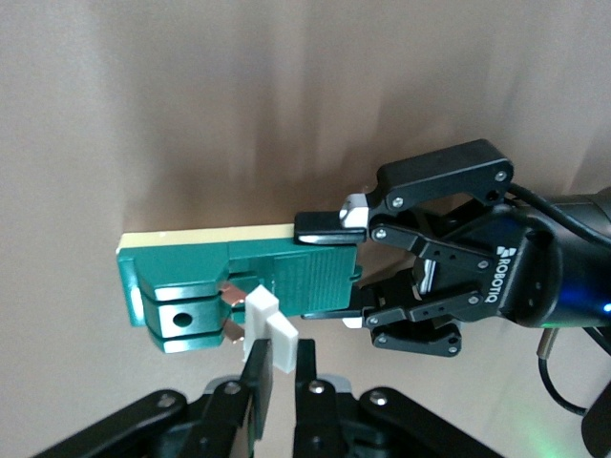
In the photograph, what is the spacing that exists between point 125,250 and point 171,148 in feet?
0.178

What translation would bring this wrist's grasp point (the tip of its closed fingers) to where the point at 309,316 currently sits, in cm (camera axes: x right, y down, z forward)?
(1.2, -0.8, 5.8)

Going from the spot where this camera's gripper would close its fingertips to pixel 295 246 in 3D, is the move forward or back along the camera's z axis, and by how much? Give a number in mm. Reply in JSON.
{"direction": "forward", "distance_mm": 31}

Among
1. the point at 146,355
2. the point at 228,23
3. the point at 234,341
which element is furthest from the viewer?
the point at 146,355

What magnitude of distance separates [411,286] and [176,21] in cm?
18.6

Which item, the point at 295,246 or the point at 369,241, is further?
the point at 369,241

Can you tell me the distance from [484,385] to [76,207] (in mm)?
364

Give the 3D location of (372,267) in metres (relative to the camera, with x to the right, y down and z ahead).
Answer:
(0.043, 0.025, 0.247)

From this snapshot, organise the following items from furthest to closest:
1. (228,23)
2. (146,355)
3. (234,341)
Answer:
(146,355), (234,341), (228,23)

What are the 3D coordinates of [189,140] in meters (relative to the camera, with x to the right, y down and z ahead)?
(-0.057, -0.043, 0.178)

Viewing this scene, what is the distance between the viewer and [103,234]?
0.623ft

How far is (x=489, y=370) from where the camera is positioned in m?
0.337

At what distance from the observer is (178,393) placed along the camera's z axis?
115mm

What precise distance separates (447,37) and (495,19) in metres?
0.027

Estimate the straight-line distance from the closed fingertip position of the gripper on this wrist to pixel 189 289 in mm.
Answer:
54

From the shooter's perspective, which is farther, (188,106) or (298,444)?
(188,106)

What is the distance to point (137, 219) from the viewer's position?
19.1 centimetres

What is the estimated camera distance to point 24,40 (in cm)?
14.5

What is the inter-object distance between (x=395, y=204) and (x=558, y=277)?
0.086 m

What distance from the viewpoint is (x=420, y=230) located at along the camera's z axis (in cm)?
18.9

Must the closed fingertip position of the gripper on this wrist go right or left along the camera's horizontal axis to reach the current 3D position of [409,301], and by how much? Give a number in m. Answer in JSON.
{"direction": "right", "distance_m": 0.070}

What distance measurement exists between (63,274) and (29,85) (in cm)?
9.5

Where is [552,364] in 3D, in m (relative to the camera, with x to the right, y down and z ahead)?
(0.239, 0.132, 0.358)

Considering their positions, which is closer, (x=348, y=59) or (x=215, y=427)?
(x=215, y=427)

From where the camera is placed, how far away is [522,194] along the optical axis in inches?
7.06

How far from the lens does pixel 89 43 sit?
150 millimetres

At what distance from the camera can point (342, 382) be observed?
0.666ft
